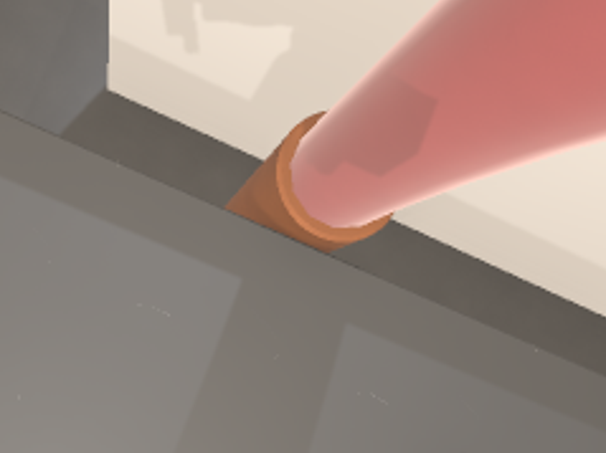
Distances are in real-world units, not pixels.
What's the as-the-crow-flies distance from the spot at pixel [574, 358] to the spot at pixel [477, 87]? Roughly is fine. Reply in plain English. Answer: The direct distance between the spot at pixel [574, 358] and the spot at pixel [477, 87] works out to 1121 millimeters.
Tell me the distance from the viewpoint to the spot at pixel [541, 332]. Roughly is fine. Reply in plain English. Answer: The spot at pixel [541, 332] sits 1199 millimeters from the camera.
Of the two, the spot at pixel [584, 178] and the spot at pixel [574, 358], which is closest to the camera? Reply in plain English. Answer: Between the spot at pixel [574, 358] and the spot at pixel [584, 178], the nearer to the camera turns out to be the spot at pixel [584, 178].
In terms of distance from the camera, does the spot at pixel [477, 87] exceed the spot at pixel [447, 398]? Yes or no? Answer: No.
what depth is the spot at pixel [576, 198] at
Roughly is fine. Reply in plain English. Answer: The distance between the lens and the spot at pixel [576, 198] is 861 millimeters.
